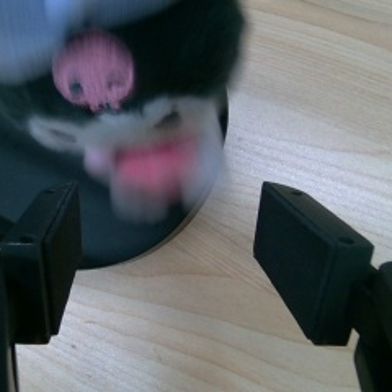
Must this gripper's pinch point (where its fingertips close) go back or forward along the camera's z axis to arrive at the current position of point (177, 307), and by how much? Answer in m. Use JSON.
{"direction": "forward", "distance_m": 0.076}

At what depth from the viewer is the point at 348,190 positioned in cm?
19.9

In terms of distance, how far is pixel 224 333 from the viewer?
18.6 cm

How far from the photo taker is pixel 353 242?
0.252 ft

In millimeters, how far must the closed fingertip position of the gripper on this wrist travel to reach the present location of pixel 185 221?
83

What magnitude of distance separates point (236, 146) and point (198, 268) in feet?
0.232

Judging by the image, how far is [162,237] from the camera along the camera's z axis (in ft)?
0.633

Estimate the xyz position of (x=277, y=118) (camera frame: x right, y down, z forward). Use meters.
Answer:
(0.044, -0.043, 0.207)

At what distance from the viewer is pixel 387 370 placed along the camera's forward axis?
6.9 centimetres

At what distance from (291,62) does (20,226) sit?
18.7 cm

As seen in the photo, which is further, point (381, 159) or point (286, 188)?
point (381, 159)

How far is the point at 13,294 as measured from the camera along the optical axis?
0.067 metres

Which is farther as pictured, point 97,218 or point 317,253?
point 97,218

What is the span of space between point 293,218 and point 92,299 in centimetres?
13.8

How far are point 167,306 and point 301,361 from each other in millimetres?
70

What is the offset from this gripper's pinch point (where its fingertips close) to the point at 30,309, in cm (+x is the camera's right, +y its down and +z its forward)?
(-2.5, 1.7, -4.4)

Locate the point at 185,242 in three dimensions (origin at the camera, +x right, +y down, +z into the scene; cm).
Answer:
(-0.6, 2.5, 19.5)

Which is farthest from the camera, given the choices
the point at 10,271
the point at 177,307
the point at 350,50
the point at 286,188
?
the point at 350,50

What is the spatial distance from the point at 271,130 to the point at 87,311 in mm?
143

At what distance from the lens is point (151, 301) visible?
18.9 centimetres

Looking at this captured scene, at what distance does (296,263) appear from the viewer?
0.286ft

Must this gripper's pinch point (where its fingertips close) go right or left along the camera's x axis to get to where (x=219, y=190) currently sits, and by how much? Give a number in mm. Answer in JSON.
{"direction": "right", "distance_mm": 21}

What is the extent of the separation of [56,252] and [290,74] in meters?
0.181

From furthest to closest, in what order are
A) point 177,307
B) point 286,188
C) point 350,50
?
point 350,50
point 177,307
point 286,188

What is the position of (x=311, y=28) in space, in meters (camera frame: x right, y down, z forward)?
(0.065, -0.097, 0.217)

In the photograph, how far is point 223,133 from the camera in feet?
0.673

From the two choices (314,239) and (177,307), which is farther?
(177,307)
